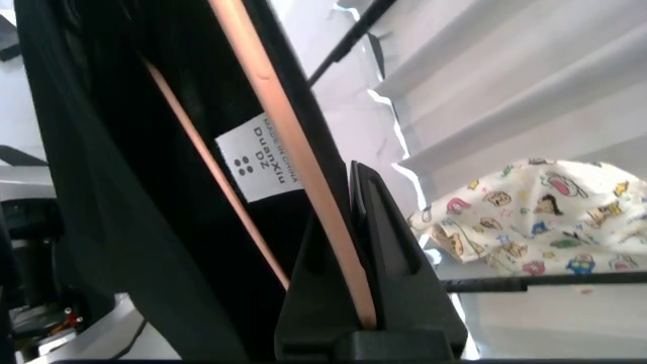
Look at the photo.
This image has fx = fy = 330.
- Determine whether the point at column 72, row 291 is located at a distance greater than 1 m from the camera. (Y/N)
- N.
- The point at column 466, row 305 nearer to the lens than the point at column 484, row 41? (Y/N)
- N.
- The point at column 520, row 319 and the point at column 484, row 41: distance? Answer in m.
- 1.09 m.
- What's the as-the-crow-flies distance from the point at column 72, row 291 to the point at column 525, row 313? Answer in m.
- 1.46 m.
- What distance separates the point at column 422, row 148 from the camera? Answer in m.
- 1.64 m.
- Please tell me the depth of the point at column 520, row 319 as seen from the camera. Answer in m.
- 1.25 m.
